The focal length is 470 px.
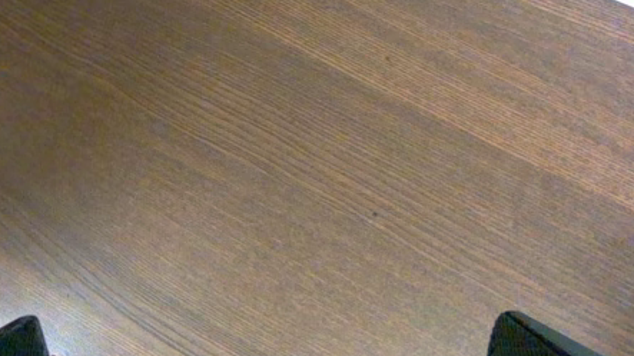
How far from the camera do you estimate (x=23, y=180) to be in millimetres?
392

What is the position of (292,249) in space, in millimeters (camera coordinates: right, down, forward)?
(-21, 58, 380)

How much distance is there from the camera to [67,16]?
1.338 ft

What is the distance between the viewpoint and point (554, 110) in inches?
15.22

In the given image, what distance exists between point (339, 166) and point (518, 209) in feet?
0.470

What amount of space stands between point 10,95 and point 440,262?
1.328 feet

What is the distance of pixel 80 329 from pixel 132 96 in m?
0.206

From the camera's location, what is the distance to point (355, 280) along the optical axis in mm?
376

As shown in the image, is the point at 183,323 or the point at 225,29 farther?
the point at 225,29

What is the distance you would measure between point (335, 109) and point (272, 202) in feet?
0.307

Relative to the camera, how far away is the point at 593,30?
15.45 inches

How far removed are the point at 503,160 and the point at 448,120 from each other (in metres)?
0.053

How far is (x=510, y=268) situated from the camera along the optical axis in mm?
374

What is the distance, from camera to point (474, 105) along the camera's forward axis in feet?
1.275

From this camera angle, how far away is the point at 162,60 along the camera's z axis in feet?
1.313

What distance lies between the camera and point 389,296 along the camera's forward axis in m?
0.374

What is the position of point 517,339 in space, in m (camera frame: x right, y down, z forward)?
(0.037, 0.030, 0.090)

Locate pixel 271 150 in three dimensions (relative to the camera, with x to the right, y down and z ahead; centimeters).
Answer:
(-3.9, -2.3, 38.9)

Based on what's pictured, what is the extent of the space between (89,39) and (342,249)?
11.57 inches
